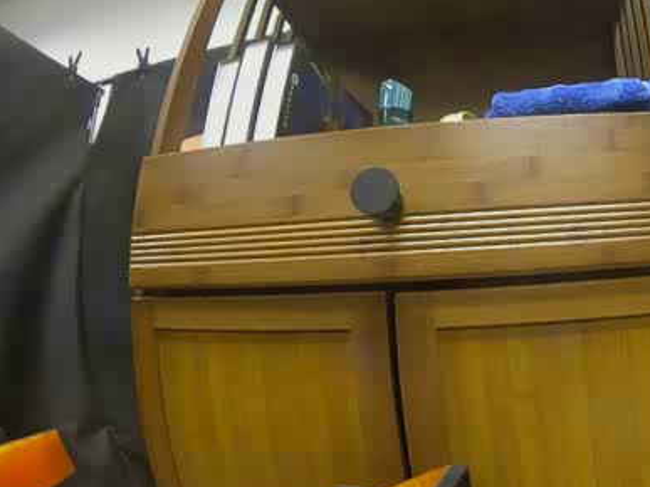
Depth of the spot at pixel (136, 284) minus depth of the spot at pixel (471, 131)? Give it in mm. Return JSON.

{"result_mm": 93}

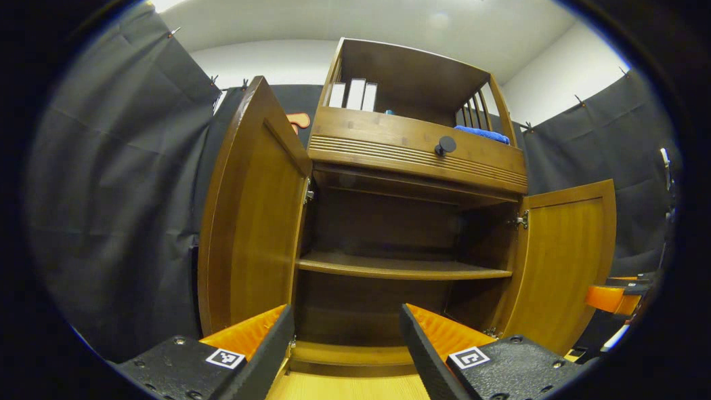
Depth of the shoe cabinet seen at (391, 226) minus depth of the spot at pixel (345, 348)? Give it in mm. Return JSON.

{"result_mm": 262}

